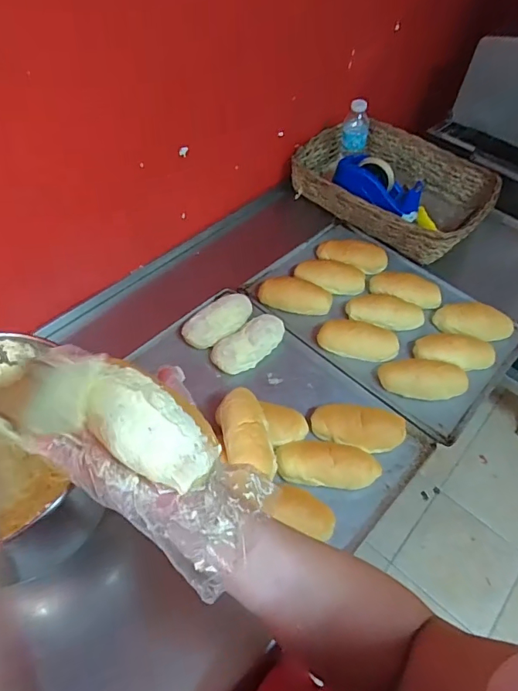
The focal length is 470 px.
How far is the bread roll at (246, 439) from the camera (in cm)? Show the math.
Edges: (246, 388), (269, 479)
True size ≈ 13.0 cm
Apparent size = √((269 − 246)² + (479 − 388)²) = 94 px
Depth = focal length × true size / apparent size = 470 × 13.0 / 94 = 65.0 cm
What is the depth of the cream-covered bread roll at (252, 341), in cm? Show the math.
Edges: (216, 367), (282, 321)
True size ≈ 13.6 cm
Apparent size = √((282 − 216)² + (367 − 321)²) = 80 px
Depth = focal length × true size / apparent size = 470 × 13.6 / 80 = 79.9 cm
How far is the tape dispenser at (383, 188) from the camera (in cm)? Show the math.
Edges: (337, 163), (420, 204)
True size ≈ 19.3 cm
Apparent size = √((420 − 337)² + (204 − 163)²) = 93 px
Depth = focal length × true size / apparent size = 470 × 19.3 / 93 = 97.5 cm
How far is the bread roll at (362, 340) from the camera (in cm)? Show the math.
Edges: (317, 332), (399, 348)
True size ≈ 14.3 cm
Apparent size = √((399 − 317)² + (348 − 332)²) = 84 px
Depth = focal length × true size / apparent size = 470 × 14.3 / 84 = 80.0 cm
